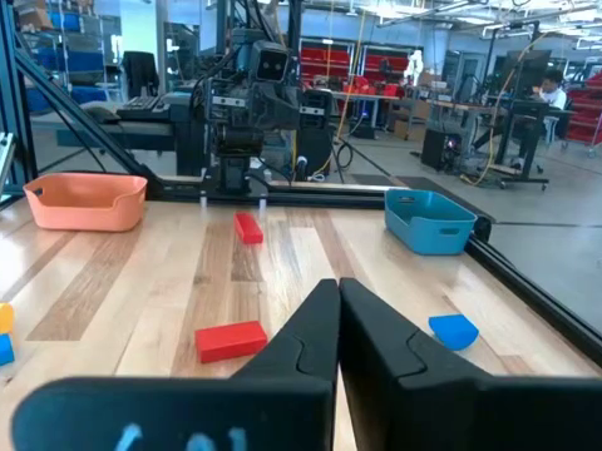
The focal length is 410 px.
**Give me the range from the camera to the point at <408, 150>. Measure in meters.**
~4.249 m

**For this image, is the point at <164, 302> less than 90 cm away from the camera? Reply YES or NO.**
YES

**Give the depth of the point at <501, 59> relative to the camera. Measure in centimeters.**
~395.2 cm

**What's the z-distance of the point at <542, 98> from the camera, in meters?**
~3.981 m

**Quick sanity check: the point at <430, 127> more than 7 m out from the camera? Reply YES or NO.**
NO

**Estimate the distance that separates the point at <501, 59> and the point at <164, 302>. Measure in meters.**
~4.435 m

